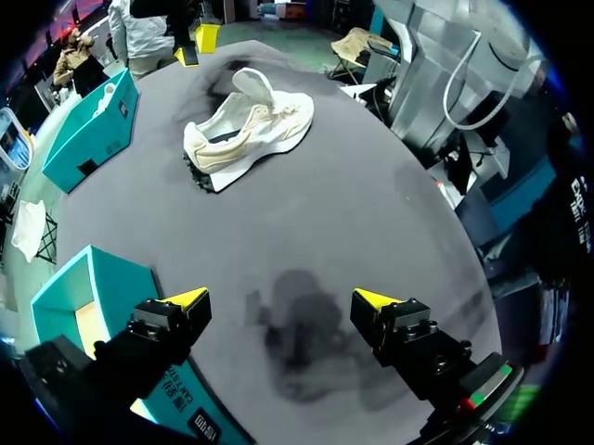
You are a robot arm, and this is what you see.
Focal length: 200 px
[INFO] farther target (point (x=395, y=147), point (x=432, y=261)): Point (x=395, y=147).
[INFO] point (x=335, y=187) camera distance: 0.341 metres.
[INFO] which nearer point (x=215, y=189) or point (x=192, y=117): Point (x=215, y=189).
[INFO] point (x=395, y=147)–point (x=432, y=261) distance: 0.273 metres.
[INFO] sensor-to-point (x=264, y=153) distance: 0.346 metres.
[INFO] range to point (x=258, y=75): 0.225 metres.
